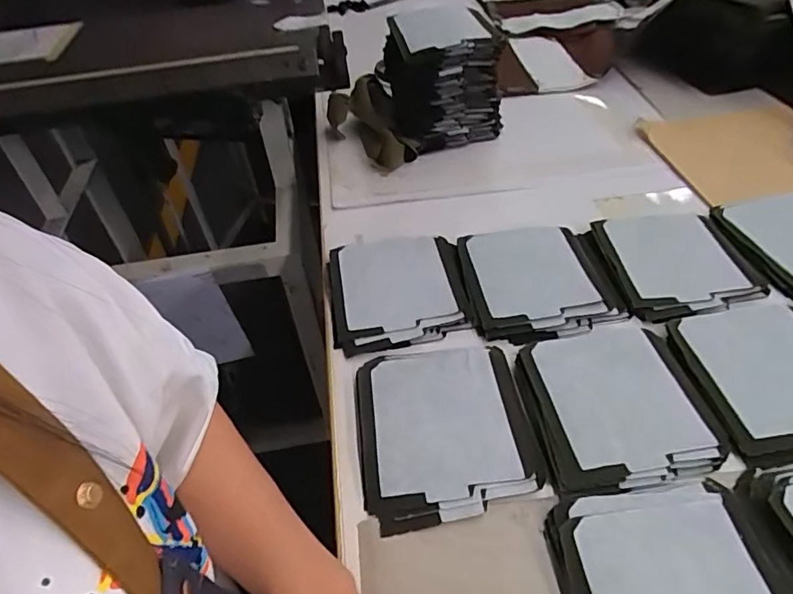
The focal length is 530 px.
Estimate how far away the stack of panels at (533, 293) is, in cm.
54.5
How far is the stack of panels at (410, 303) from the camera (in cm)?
54.5
